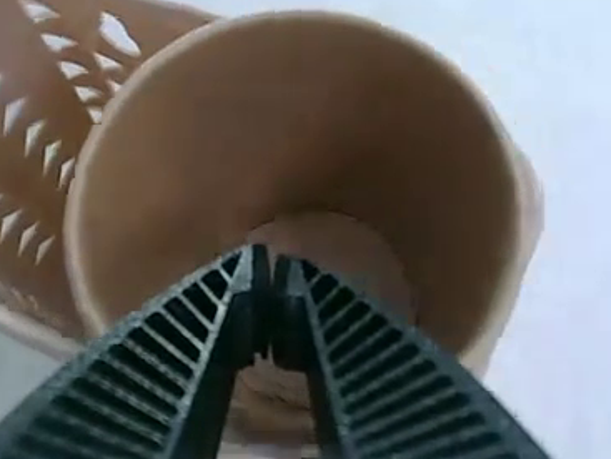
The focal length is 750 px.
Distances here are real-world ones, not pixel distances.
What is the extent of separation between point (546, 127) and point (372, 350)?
25.3 cm

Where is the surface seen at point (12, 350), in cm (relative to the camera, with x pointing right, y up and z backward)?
(-11.8, -4.8, -30.9)

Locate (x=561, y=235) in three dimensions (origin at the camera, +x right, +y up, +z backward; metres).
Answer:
(0.107, -0.002, -0.320)

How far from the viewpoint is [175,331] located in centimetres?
11.3

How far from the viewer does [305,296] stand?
123mm

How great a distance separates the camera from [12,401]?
302mm

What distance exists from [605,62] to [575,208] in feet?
0.243

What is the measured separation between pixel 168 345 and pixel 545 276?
238mm

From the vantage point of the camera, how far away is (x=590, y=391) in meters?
0.302

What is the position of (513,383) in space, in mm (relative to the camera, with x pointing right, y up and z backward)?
(81, -60, -303)

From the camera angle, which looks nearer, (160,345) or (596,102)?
(160,345)

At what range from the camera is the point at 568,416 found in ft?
0.980

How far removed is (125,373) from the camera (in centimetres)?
10.2

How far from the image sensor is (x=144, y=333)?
4.38 inches

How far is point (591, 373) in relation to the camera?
30.4cm

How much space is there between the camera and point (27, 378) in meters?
0.305

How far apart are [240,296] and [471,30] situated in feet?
0.864

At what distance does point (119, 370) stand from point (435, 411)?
41 mm
